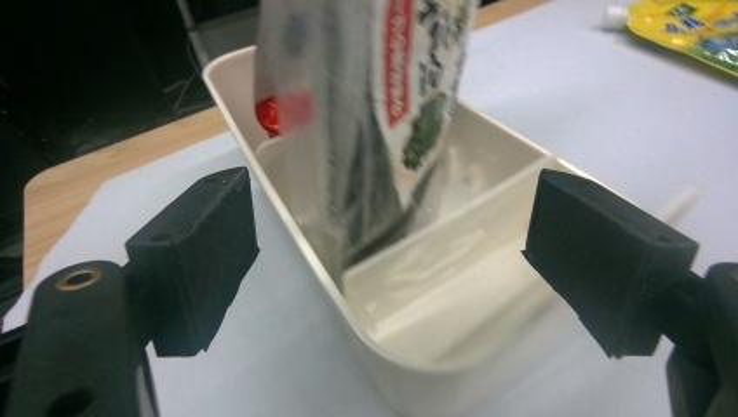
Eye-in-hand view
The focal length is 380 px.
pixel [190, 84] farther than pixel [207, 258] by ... 1.654 meters
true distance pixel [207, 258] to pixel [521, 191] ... 0.179 meters
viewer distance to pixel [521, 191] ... 0.209 meters
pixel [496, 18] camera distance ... 0.532 meters
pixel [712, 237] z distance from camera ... 0.222 meters
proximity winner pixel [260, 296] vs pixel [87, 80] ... Pixel [260, 296]
